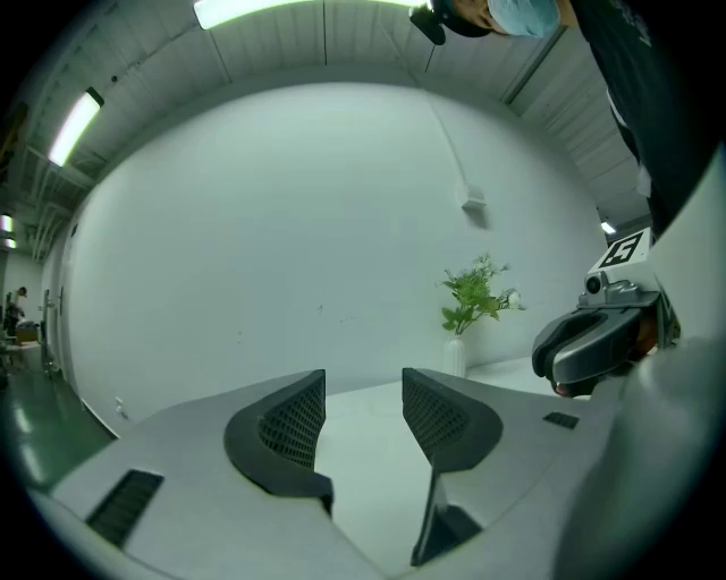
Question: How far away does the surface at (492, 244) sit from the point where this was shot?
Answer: It's 21.4 inches away.

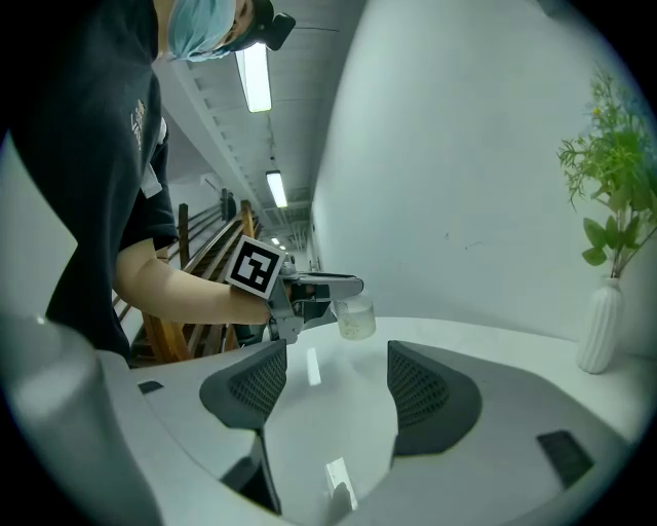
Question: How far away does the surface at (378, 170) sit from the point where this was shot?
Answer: It's 25.3 inches away.

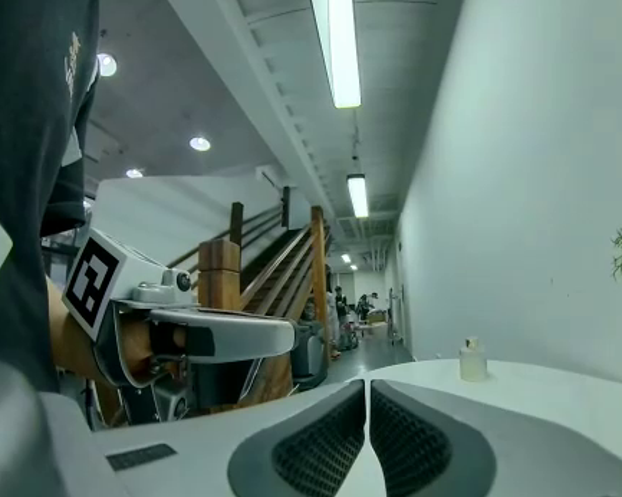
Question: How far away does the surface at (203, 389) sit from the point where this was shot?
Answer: It's 7.0 inches away.

